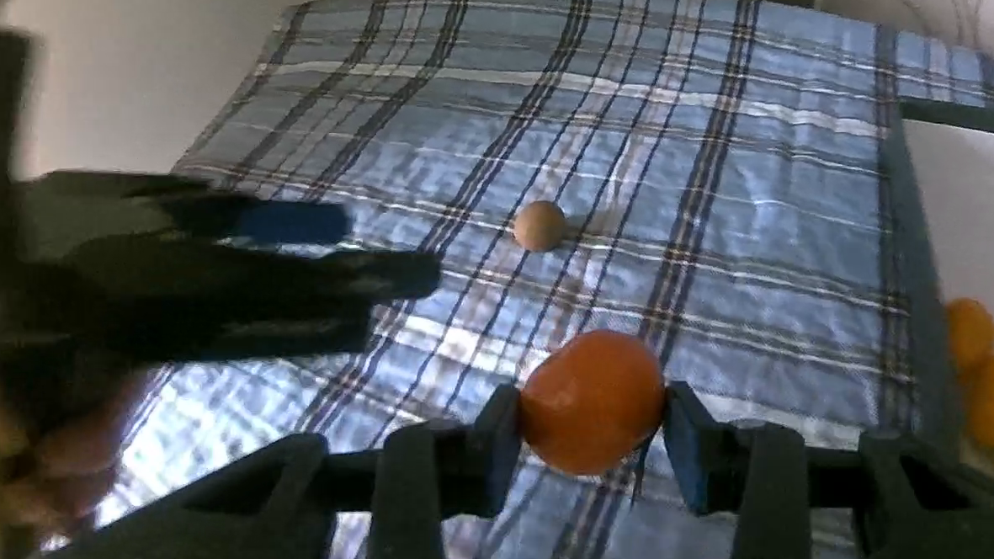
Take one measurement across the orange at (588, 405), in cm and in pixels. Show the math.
Actual size ≈ 3.4 cm
Endpoints: (535, 451), (651, 352)
Apparent size = √((651 − 535)² + (451 − 352)²) = 153 px
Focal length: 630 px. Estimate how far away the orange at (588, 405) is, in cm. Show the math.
Depth = focal length × actual size / apparent size = 630 × 3.4 / 153 = 14.0 cm
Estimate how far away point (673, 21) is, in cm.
44.5
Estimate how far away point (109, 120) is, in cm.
45.0
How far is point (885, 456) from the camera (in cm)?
7.9
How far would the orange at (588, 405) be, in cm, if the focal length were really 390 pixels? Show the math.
Depth = focal length × actual size / apparent size = 390 × 3.4 / 153 = 8.7 cm
